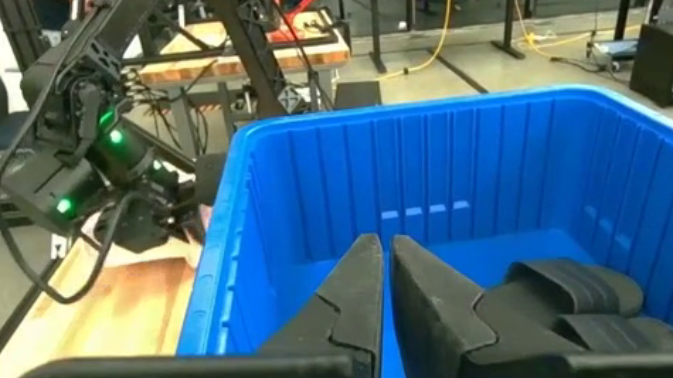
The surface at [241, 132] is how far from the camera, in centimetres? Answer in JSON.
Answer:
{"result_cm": 52}
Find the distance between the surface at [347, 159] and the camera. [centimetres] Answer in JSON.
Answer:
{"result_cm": 55}
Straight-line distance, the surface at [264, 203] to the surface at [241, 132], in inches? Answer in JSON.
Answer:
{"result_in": 3}
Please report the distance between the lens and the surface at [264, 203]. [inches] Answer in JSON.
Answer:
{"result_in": 20}
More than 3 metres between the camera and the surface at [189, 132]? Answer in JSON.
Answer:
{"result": false}
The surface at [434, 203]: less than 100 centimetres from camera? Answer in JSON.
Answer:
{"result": true}
